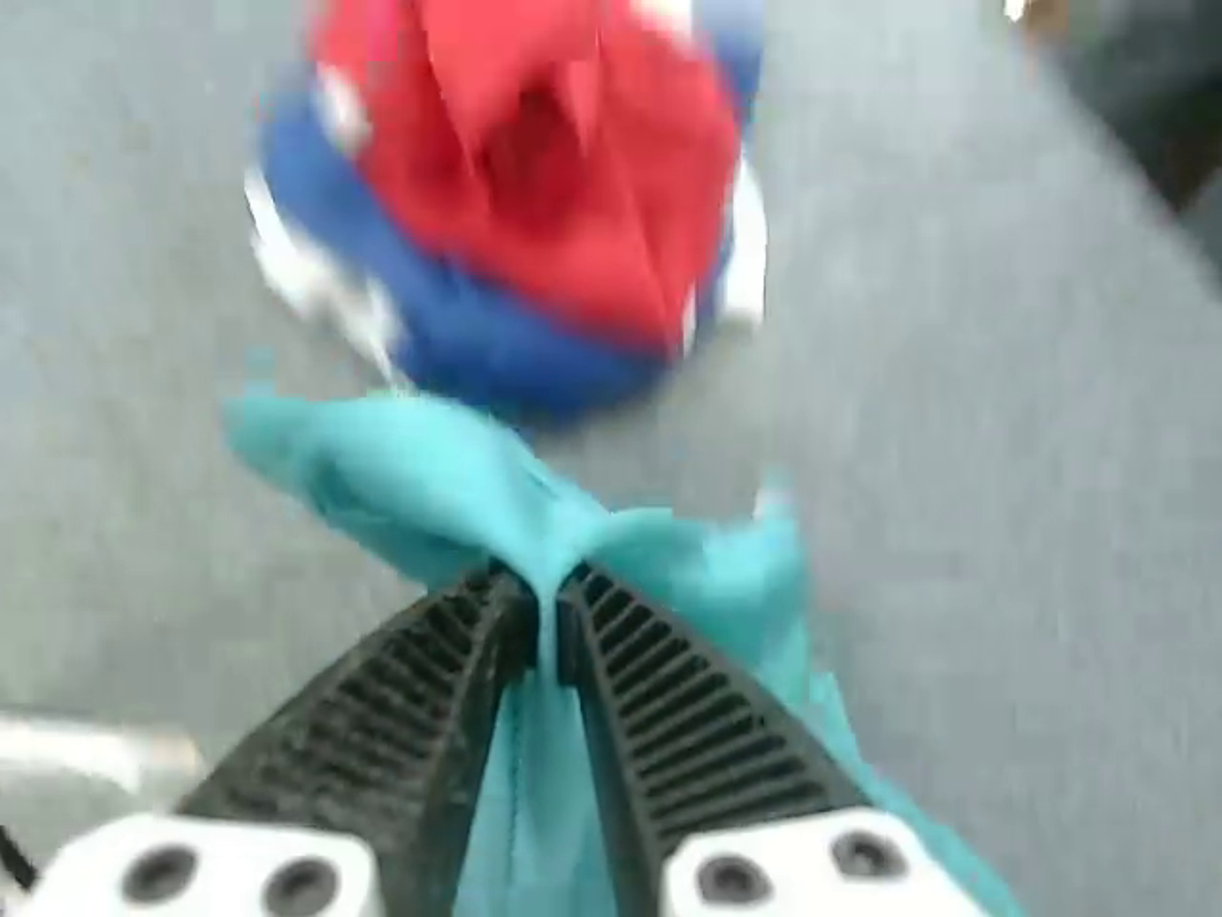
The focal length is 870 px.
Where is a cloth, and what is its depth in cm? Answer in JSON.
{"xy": [548, 144], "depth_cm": 33.3}
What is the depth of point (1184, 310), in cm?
42.1
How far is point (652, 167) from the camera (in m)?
0.370
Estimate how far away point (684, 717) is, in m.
0.096
